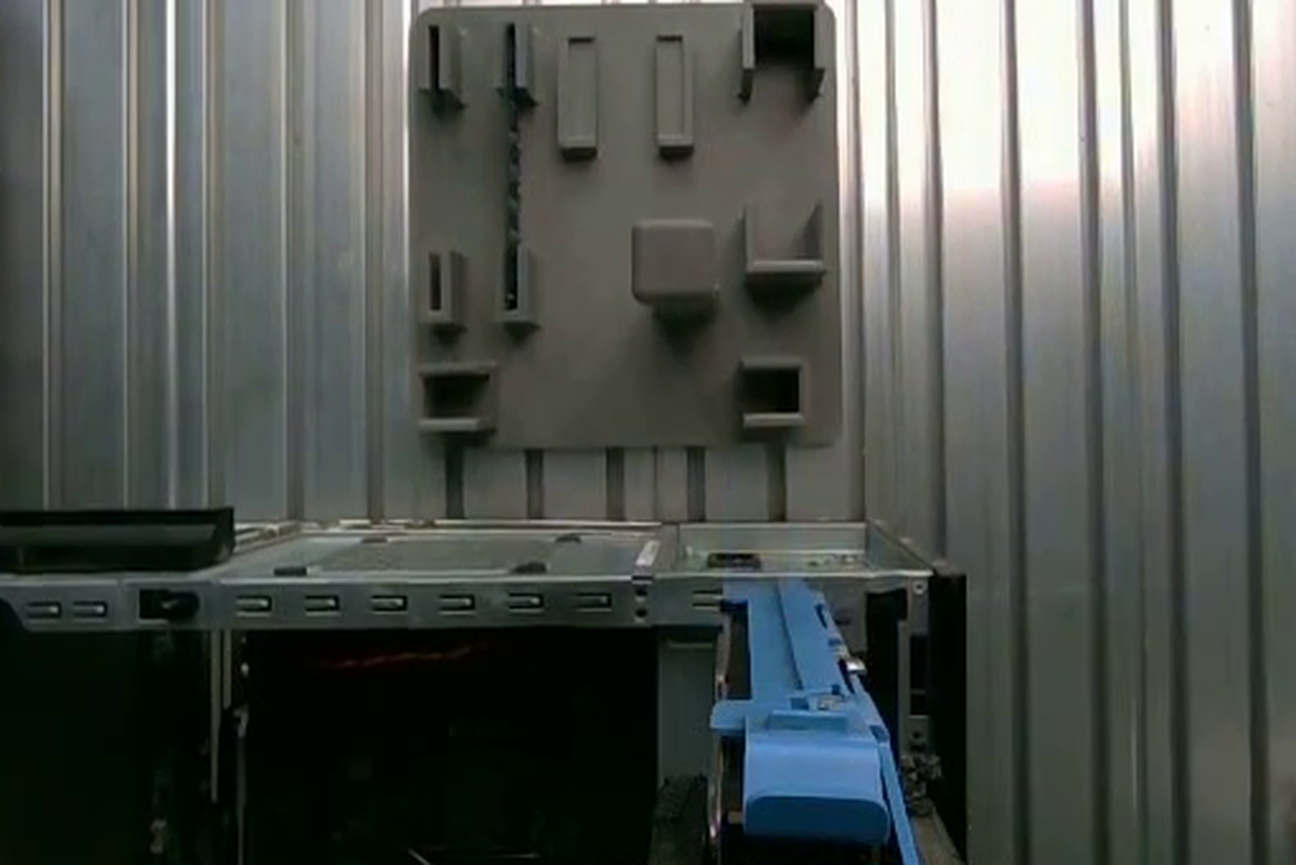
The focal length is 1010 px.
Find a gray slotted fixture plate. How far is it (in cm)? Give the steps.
Position in the image: (658, 100)
Endpoints: (621, 6), (629, 444)
Size in the image = sqrt((629 - 621)^2 + (444 - 6)^2) = 438 px
Physical size ≈ 21.3 cm
Distance = focal length * physical size / size in the image = 1010 * 21.3 / 438 = 49.1 cm
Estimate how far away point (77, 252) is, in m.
0.494
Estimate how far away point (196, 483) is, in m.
0.492
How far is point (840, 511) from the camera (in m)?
0.494
